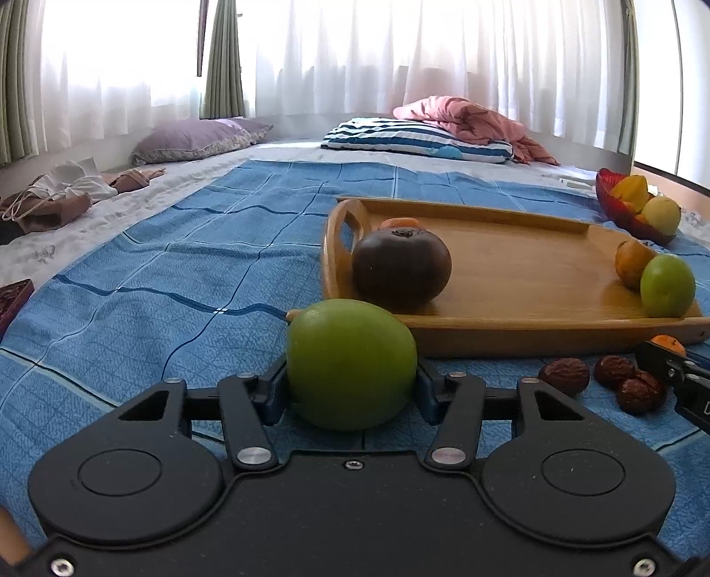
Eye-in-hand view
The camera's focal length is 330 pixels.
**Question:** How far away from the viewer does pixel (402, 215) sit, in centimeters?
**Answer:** 39.4cm or so.

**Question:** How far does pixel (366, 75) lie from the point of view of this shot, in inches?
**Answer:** Approximately 58.5in.

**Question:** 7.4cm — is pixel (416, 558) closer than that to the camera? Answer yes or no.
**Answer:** Yes

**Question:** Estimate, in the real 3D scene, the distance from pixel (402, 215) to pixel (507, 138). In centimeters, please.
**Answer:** That's roughly 108.2cm.

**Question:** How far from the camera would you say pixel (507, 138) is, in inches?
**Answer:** Depth: 45.9in.

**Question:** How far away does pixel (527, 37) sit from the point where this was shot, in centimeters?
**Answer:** 123.2cm, roughly.

